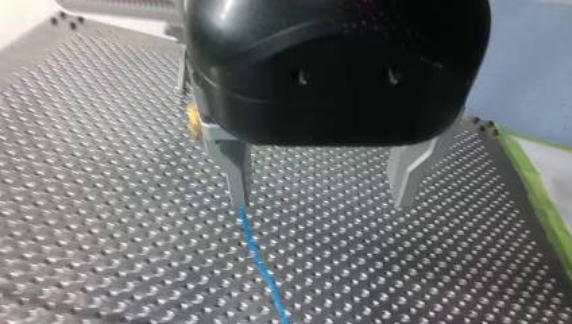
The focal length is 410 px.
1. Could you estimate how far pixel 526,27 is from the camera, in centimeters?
The camera is 71.8 centimeters from pixel 526,27.
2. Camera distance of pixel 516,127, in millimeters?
Pixel 516,127 sits about 838 millimeters away.
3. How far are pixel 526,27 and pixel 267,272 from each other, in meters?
approx 0.644 meters
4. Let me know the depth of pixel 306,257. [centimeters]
The depth is 43.0 centimeters.
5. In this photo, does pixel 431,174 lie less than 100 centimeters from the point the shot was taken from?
yes
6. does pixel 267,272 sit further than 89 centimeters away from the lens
no
